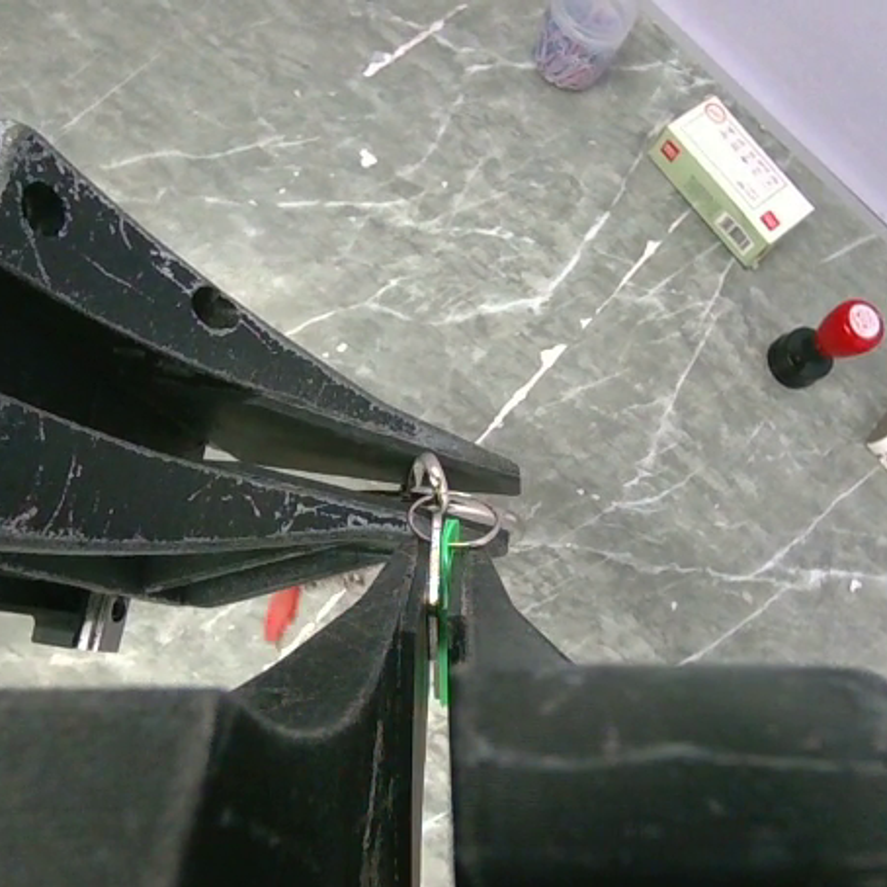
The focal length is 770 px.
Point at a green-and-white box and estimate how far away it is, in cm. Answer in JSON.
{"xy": [708, 155], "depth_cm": 53.7}
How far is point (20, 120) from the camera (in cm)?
45.3
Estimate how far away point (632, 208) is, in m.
0.552
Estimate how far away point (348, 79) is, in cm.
51.7
